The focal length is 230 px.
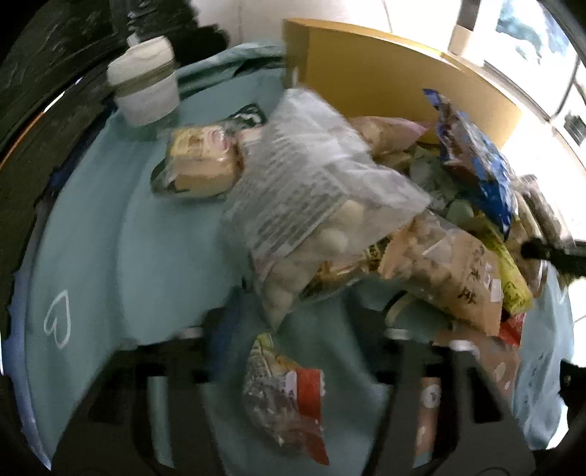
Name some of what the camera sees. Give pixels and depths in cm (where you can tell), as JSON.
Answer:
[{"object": "red band", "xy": [310, 392]}, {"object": "pale teal cloth", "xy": [154, 256], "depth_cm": 14.5}, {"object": "white lidded cup", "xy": [145, 82], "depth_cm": 15.4}]

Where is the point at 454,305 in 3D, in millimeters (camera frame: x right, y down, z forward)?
(93, 41, 100)

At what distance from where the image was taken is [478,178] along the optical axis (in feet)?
0.341

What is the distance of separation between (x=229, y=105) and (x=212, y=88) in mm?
67

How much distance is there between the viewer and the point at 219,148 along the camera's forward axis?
0.164 metres

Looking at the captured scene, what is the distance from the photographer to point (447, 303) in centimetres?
10.3

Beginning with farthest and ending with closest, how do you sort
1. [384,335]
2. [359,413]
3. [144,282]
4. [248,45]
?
[248,45] → [144,282] → [359,413] → [384,335]

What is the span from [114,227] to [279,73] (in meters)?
0.359

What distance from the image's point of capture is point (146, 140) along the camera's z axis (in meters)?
0.215

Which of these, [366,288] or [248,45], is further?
[248,45]

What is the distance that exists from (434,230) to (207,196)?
0.527ft

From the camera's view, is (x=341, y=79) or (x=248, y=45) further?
(x=248, y=45)

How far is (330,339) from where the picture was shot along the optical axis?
0.125 m

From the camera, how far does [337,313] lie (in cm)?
13.4

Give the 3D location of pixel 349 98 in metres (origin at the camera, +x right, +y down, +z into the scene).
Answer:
(0.050, -0.118, 0.165)

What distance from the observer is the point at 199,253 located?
0.150 m

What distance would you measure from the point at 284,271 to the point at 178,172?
0.116 meters

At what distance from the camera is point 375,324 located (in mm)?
82
